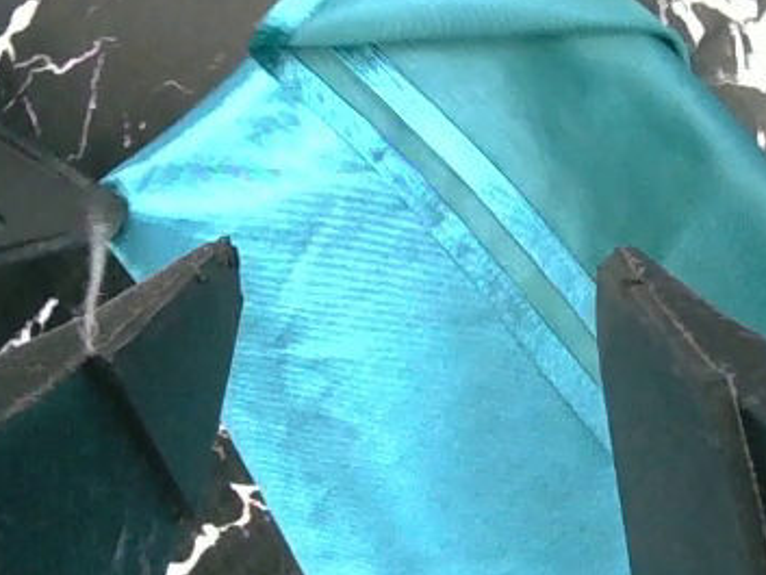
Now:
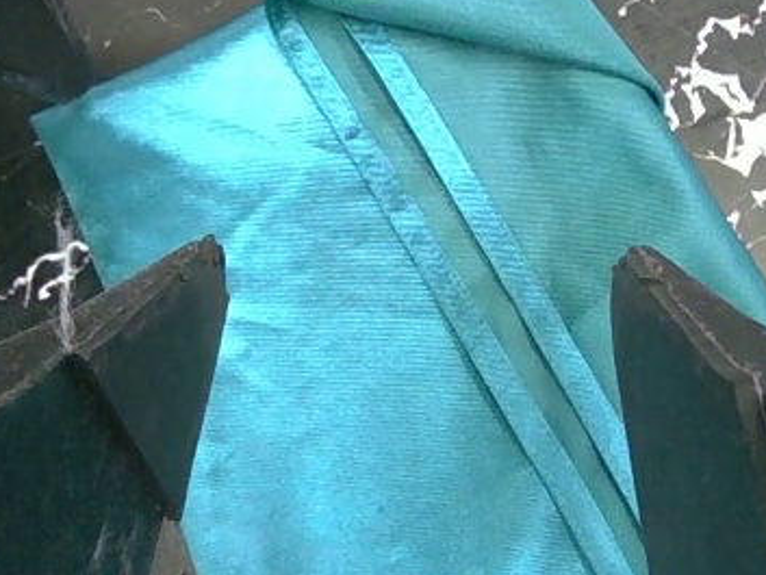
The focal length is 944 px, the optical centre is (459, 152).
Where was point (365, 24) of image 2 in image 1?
[351, 49]
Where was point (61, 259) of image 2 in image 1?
hidden
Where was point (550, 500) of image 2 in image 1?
hidden
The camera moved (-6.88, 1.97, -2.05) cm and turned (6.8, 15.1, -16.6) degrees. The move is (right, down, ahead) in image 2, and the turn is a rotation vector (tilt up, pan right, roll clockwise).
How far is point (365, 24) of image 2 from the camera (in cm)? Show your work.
Match in image 1: (351, 49)
Lens distortion: small
With the camera's turn undone = (351, 49) rotated by (-6.8, -15.1, 16.6) degrees = (111, 92)
Disparity in x = 111 - 365 = -254 px
Pixels from centre = 111 - 459 = -348 px
Depth = (focal length × move right - pixels from centre × move ahead) / disparity = (944 × (-6.88) - (-348) × (-2.05)) / (-254) = (-6494.72 - 713.4) / (-254) = -7208.12 / (-254) = 28.4 cm
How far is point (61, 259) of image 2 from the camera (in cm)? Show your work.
Match in image 1: hidden, so can't triangulate
Depth ≈ 28.0 cm
